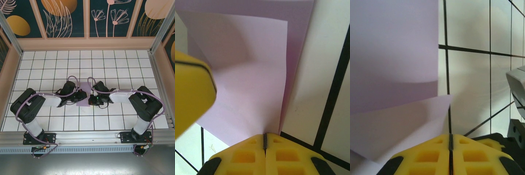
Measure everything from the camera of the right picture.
Aiming the tool tip at the sheet at pixel 384,54 without moving forward requires 0.043 metres left and 0.051 metres up.
Projected onto the approach axis, the distance from the fingertips to the sheet at pixel 384,54 comes to 0.023 metres.
